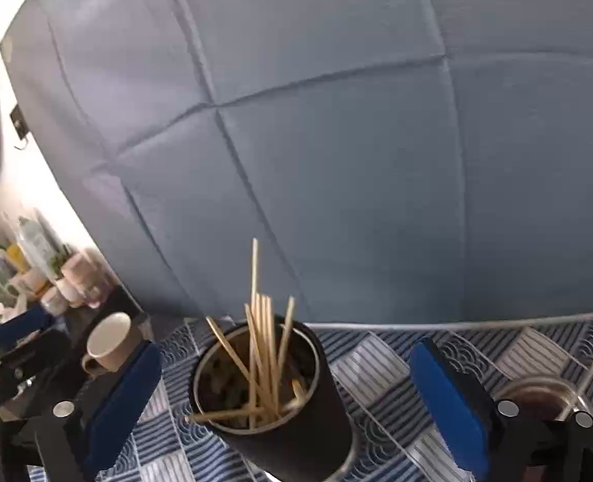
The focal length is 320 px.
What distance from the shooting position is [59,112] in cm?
33.1

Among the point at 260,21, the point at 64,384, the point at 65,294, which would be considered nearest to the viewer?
the point at 260,21

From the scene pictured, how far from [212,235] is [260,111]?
0.17m

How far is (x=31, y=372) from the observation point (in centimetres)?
11.3

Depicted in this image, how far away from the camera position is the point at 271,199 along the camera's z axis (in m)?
0.32

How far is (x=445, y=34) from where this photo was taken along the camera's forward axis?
0.585 feet

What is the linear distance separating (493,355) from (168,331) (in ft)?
1.67

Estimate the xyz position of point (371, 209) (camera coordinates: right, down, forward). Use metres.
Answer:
(0.071, -0.030, 0.293)

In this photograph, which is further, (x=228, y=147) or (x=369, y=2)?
(x=228, y=147)

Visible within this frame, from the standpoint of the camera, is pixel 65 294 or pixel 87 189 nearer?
pixel 87 189

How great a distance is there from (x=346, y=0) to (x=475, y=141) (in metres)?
0.15

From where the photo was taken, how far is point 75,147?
364mm

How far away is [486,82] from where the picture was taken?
0.617ft

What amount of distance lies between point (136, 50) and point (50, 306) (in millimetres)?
570

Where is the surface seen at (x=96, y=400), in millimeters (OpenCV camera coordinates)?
(-57, 45, 68)

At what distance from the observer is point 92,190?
1.345ft

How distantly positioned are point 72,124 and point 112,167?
0.317 ft

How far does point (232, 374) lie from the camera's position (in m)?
0.25

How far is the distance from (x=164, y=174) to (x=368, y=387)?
0.35m

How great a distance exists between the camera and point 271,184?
1.017 ft

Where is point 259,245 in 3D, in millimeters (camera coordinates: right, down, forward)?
(-44, 5, 366)

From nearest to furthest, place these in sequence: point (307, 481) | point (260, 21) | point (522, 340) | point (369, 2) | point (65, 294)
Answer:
1. point (369, 2)
2. point (260, 21)
3. point (307, 481)
4. point (522, 340)
5. point (65, 294)
